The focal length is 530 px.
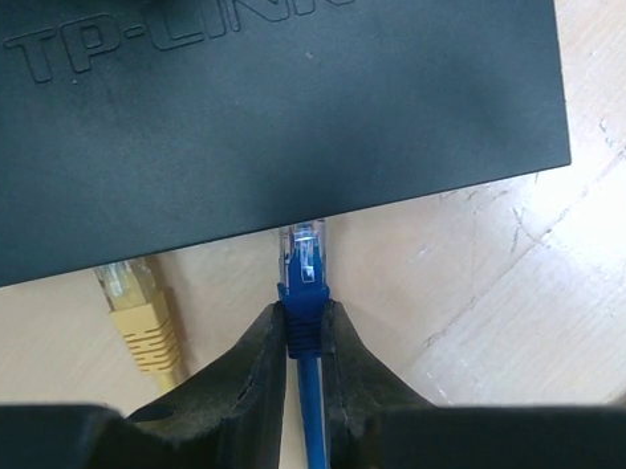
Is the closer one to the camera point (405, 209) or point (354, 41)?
point (354, 41)

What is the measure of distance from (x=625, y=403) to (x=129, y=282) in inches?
5.89

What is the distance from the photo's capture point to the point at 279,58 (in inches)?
4.56

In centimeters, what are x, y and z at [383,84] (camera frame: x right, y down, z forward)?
(1.5, -3.3, 11.5)

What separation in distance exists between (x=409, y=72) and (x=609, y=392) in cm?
11.4

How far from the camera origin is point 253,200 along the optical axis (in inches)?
4.86

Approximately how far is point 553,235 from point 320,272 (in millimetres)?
65

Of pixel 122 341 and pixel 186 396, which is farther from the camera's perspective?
pixel 122 341

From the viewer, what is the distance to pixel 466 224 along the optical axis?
145 millimetres

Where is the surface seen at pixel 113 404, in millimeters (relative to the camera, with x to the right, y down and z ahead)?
(-65, 55, 168)

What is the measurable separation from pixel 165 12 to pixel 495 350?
12.5cm

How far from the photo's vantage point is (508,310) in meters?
0.149

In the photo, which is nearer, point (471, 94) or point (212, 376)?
point (212, 376)

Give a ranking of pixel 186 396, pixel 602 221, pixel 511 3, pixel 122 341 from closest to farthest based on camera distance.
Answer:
pixel 186 396 → pixel 511 3 → pixel 602 221 → pixel 122 341

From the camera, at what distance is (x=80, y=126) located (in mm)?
125

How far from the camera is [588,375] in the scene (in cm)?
15.2

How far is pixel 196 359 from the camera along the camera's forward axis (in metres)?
0.162

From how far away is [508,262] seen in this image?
5.75 inches

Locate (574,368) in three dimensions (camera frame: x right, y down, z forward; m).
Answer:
(0.078, 0.040, 0.152)

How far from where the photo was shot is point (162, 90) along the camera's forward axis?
120mm

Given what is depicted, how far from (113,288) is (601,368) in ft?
0.469

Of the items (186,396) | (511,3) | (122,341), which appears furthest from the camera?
(122,341)

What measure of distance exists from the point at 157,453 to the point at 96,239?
97mm
